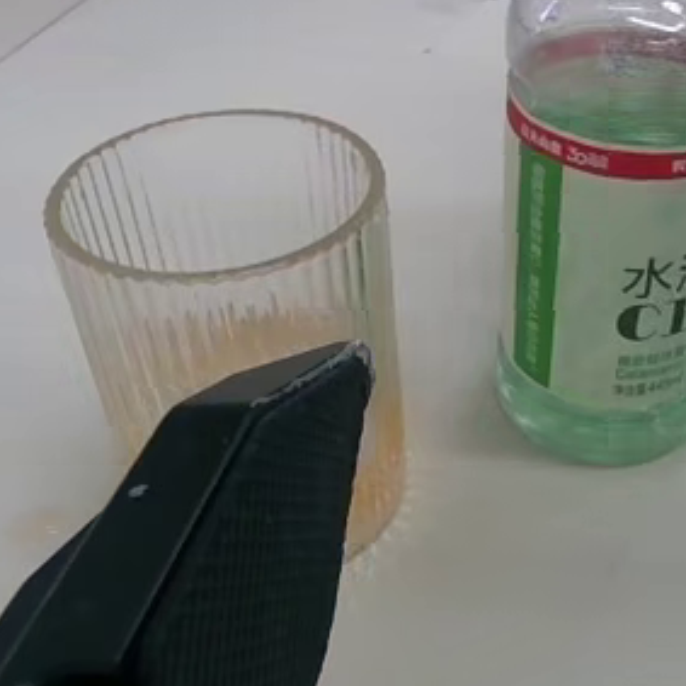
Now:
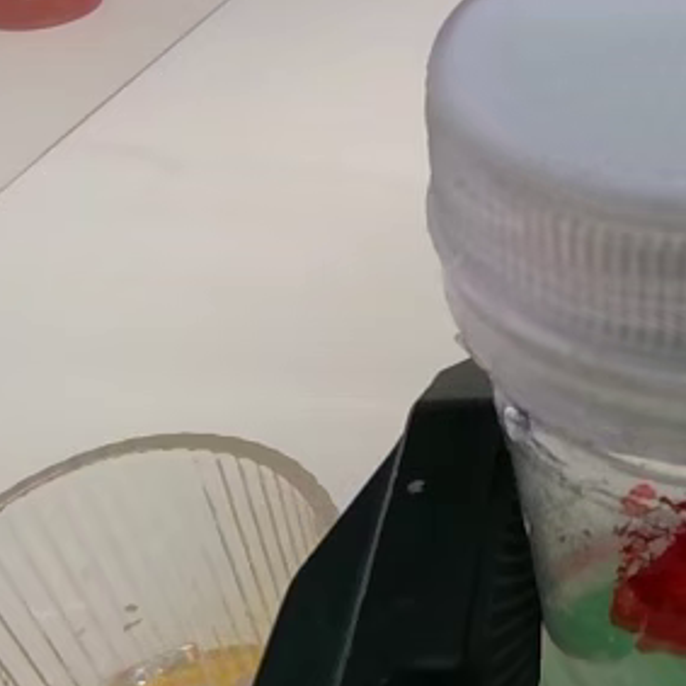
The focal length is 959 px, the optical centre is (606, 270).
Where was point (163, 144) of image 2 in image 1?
[131, 42]
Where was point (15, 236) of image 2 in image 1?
[6, 106]
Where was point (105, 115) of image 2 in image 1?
[71, 21]
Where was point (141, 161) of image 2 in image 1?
[113, 54]
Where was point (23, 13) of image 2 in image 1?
out of view
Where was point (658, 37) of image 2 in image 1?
out of view
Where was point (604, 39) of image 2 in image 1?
out of view
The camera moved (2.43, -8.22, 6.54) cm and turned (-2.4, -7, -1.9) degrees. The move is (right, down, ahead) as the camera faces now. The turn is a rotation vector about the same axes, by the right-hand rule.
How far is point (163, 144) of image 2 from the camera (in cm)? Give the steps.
Same point in image 1: (131, 42)
Lens distortion: small
Without the rotation = (131, 42) rotated by (2.4, 7, 1.9) degrees = (273, -2)
Parallax in y = -2 − 144 = -146 px
Pixels from centre = -2 − 270 = -272 px
Depth = (focal length × move down − pixels from centre × move ahead) ÷ parallax = (959 × (-8.22) − (-272) × 6.54) ÷ (-146) = (-7882.98 − (-1778.88)) ÷ (-146) = -6104.1 ÷ (-146) = 41.8 cm
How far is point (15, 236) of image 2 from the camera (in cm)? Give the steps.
Same point in image 1: (6, 106)
Lens distortion: too large to triangulate
Depth by eye ≈ 36.6 cm
